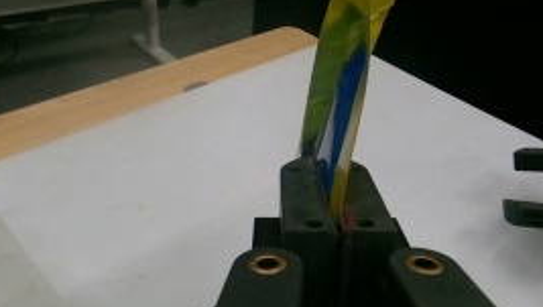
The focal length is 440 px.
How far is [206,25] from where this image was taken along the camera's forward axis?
213.3cm

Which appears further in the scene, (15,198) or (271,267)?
(15,198)

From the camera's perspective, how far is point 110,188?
0.382m

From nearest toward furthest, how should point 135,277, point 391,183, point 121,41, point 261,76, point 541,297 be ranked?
point 135,277
point 541,297
point 391,183
point 261,76
point 121,41

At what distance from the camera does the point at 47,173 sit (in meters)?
0.387

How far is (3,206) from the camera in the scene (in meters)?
0.352

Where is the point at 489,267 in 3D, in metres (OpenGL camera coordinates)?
(0.182, -0.095, -0.363)

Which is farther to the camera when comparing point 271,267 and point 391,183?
point 391,183

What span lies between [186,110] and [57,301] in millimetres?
242

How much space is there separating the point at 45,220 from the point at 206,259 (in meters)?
0.131

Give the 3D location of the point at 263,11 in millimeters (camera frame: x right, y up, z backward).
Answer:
(-26, 463, -1456)

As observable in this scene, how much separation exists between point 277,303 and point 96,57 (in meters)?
1.870

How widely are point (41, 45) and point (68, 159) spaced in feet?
5.270

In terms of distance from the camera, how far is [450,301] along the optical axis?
0.201 ft

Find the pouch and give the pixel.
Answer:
(344, 78)

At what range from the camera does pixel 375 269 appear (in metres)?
0.079

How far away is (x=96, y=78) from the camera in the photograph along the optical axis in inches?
64.51

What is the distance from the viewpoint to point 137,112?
46.9 centimetres
